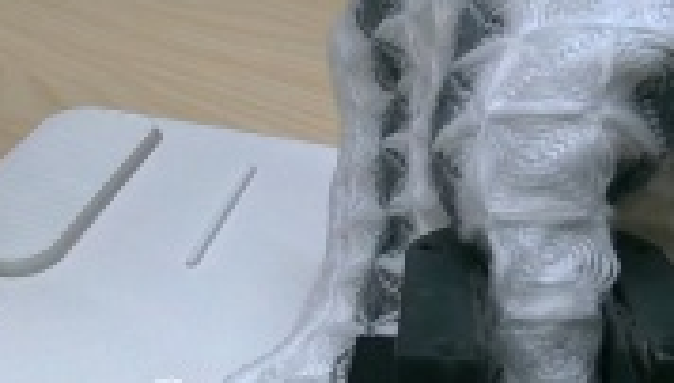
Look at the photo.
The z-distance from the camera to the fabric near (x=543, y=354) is 8 centimetres.
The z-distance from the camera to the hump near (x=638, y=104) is 8 centimetres.
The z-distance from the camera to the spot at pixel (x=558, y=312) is 8 centimetres.
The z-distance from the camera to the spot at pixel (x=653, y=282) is 8 centimetres.
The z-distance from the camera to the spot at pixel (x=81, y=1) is 47 centimetres.
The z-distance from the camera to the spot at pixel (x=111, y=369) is 22 centimetres.
